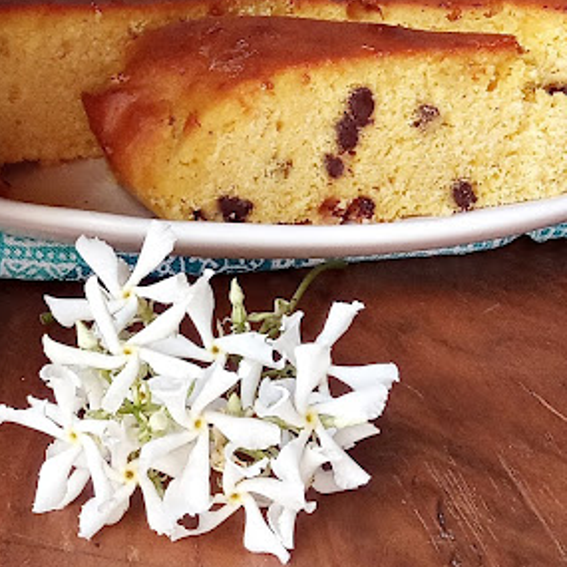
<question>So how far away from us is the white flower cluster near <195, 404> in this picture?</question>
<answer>About 15.8 inches</answer>
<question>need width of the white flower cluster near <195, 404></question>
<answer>About 2.1 inches</answer>
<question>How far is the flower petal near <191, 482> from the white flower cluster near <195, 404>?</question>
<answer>About 0.5 inches</answer>
